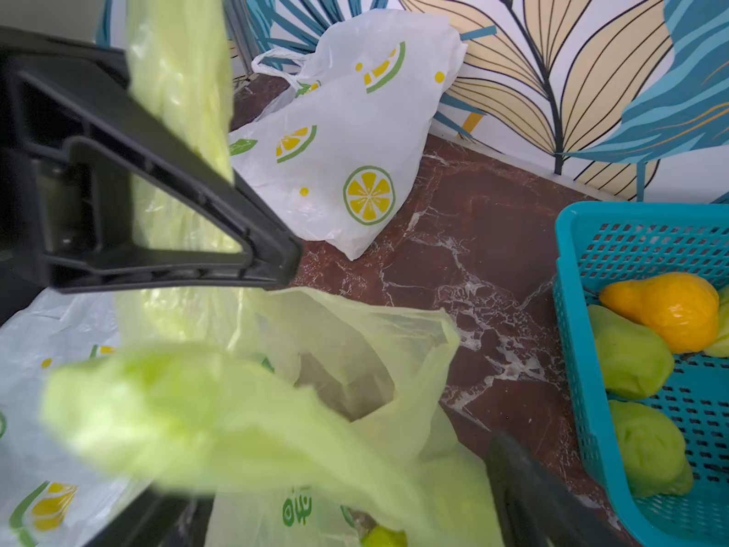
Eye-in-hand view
[request] How much space is there between your fingertips and the basket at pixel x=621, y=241? A rough figure will do.
[reply] Approx. 37 cm.
[request] How far should the hand move laterally to line up with the green pear at pixel x=636, y=358? A rough figure will do.
[reply] Right by 25 cm.
[request] Along the gripper's pointing direction, would the green pear at pixel x=636, y=358 lie beyond a 6.5 cm advance?
[reply] Yep.
